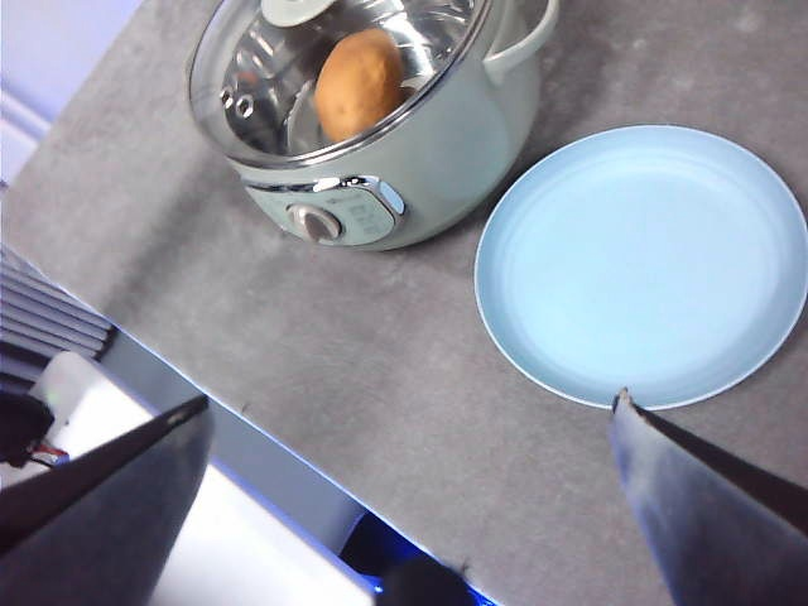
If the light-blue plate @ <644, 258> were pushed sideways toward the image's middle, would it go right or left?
left
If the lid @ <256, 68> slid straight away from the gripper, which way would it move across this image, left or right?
left
